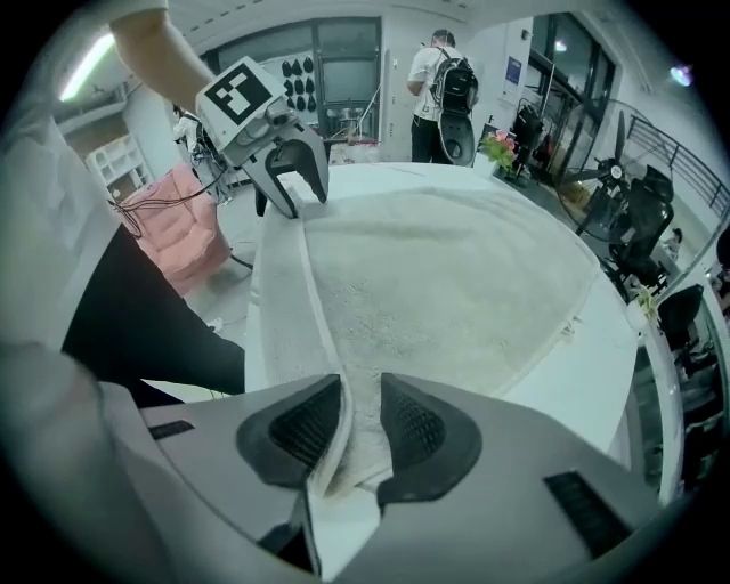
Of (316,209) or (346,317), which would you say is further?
(316,209)

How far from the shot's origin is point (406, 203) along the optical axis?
0.875ft

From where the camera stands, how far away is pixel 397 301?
0.152 metres

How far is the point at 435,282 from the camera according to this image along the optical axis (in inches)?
6.53

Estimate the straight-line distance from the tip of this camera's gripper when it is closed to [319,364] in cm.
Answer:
2.7

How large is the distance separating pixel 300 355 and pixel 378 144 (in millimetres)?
2847

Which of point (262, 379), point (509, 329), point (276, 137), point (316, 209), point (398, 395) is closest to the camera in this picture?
point (398, 395)

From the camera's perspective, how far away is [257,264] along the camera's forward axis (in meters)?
0.180

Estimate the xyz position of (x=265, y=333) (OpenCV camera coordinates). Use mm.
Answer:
(-82, 37, 131)

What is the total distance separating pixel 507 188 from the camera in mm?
389

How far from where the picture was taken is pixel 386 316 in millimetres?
143

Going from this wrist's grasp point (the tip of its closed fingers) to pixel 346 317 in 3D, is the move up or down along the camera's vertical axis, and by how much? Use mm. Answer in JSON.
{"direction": "up", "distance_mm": 30}

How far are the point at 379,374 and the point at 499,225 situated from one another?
317mm

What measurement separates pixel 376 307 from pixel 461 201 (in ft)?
0.981

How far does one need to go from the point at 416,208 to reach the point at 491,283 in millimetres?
165

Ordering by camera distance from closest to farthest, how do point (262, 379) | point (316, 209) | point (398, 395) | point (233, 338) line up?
1. point (398, 395)
2. point (262, 379)
3. point (316, 209)
4. point (233, 338)

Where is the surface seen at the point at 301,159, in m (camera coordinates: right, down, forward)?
(-0.085, -0.182, 0.200)

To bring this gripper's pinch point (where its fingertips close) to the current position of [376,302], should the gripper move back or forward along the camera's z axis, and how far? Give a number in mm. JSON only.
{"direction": "forward", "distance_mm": 44}

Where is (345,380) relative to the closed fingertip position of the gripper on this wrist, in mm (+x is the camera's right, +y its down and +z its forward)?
(-5, 10, 5)

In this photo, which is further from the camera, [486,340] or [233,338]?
[233,338]

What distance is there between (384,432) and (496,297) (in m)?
0.166

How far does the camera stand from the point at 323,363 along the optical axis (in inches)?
4.71

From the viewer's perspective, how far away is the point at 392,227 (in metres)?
0.221

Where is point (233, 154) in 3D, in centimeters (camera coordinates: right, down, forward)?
(-15.0, -15.7, 14.1)

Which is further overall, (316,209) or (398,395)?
(316,209)

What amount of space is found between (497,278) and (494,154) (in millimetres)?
475

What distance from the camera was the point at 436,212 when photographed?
254 mm
